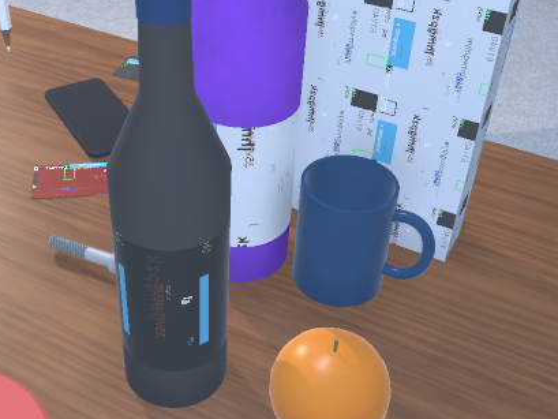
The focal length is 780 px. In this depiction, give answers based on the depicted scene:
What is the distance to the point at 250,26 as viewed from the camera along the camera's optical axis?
1.686 ft

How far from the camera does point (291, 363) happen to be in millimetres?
509

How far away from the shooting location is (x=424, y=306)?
65.1cm

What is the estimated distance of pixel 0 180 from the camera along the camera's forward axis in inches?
29.49

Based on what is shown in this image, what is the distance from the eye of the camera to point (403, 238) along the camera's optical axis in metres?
0.701

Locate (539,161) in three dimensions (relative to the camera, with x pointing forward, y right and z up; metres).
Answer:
(0.828, 0.271, 0.050)

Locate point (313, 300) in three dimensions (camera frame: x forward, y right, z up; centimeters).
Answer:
(64.8, 2.8, -7.6)

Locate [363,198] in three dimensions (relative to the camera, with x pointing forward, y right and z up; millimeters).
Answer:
(660, 71, 9)

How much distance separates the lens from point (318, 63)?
25.22 inches

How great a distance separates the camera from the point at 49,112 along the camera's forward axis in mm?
851

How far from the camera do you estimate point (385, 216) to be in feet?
1.959

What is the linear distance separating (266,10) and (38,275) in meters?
0.304

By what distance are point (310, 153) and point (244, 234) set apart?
114 mm

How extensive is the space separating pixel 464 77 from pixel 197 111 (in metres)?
0.244

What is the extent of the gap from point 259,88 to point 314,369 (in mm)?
195

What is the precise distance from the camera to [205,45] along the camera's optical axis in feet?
1.743
